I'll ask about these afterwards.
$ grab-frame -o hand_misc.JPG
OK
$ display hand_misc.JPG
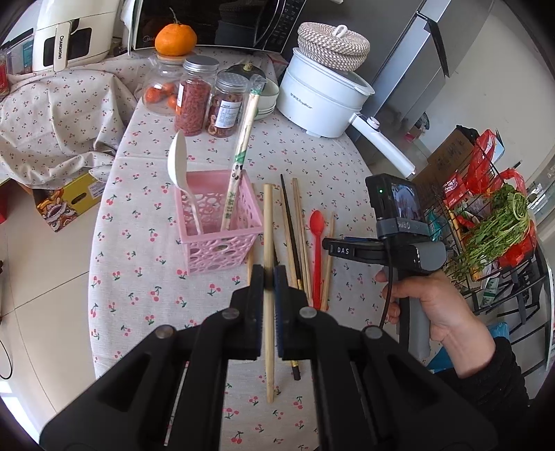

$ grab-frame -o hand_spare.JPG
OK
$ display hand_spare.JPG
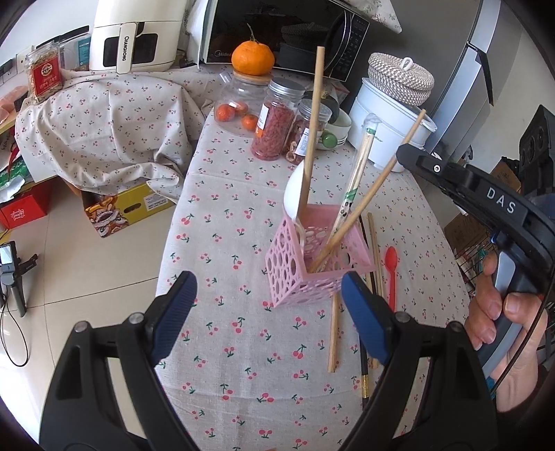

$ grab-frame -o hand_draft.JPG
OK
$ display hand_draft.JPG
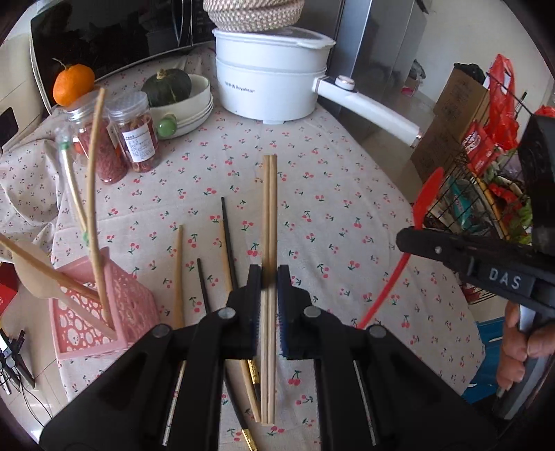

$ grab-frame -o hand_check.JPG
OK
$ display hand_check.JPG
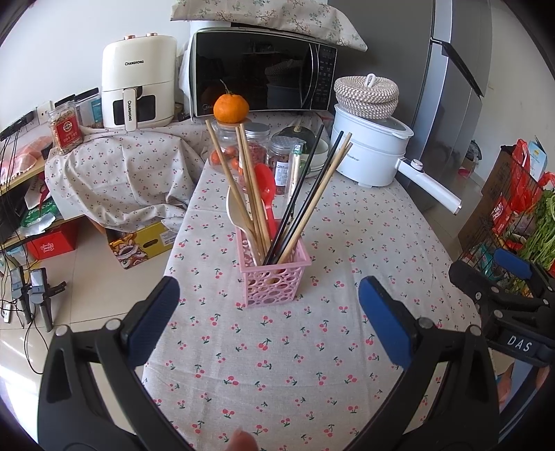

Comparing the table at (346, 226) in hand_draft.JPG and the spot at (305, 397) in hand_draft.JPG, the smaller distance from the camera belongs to the spot at (305, 397) in hand_draft.JPG.
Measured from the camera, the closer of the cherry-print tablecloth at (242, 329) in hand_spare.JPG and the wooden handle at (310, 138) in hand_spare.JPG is the wooden handle.
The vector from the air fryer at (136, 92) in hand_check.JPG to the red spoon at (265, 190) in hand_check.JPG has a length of 0.483 metres.
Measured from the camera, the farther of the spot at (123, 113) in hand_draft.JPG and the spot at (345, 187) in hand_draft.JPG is the spot at (345, 187) in hand_draft.JPG.
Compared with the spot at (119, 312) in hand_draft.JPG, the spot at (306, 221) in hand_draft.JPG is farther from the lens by 0.167 metres.
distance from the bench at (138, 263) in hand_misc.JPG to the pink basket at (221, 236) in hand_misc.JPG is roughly 0.134 metres
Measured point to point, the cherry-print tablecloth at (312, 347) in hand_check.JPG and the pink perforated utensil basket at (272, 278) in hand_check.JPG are 0.115 metres apart.
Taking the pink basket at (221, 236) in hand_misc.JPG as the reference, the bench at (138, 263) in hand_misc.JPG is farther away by 0.048 metres.
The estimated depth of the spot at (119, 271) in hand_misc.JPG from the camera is 0.203 metres.
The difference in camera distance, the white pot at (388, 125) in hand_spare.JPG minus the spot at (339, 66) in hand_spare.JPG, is -0.102 metres.
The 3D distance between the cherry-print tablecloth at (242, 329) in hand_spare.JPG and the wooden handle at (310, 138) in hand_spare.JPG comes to 0.194 metres.
